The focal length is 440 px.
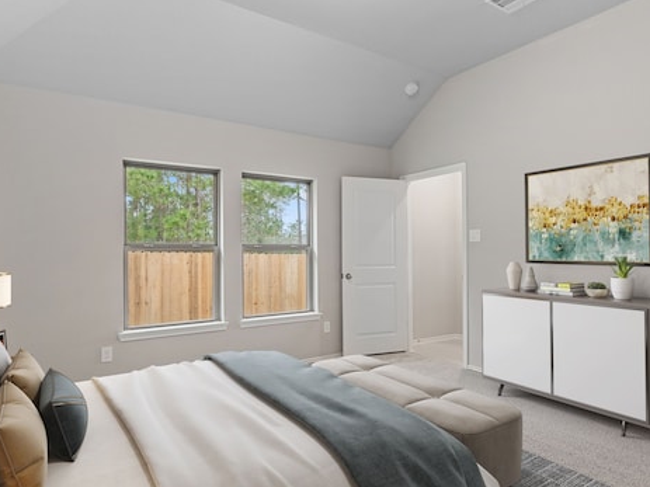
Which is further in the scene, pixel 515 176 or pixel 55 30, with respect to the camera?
pixel 515 176

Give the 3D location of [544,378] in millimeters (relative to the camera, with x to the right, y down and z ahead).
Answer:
(1637, 1010, 3304)

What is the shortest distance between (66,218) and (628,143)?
435cm

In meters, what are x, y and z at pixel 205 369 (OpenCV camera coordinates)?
(-0.64, 0.68, 2.36)

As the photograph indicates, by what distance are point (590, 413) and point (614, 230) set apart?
4.48ft

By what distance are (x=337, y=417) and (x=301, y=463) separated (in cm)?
31

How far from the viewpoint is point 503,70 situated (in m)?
4.14

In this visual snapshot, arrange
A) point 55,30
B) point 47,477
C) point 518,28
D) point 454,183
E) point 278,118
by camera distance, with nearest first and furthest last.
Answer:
point 47,477 < point 55,30 < point 518,28 < point 278,118 < point 454,183

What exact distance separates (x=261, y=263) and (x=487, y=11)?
2.99m

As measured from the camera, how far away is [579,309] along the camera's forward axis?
3107mm

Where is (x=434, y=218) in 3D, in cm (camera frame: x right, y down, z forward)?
(149, -34, 601)

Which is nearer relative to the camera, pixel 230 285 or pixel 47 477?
pixel 47 477

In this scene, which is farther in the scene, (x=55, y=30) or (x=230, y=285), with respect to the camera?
(x=230, y=285)

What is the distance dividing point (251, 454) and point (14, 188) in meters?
3.06

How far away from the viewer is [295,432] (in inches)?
61.7

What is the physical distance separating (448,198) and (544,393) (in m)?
3.34

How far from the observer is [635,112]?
10.7 ft

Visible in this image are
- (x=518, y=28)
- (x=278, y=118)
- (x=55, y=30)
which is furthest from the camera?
(x=278, y=118)

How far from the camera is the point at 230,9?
3.29 metres

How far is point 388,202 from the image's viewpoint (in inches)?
202

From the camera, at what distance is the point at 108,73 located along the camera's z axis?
3454 millimetres

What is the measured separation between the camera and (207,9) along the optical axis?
3231mm

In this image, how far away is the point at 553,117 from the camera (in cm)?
376
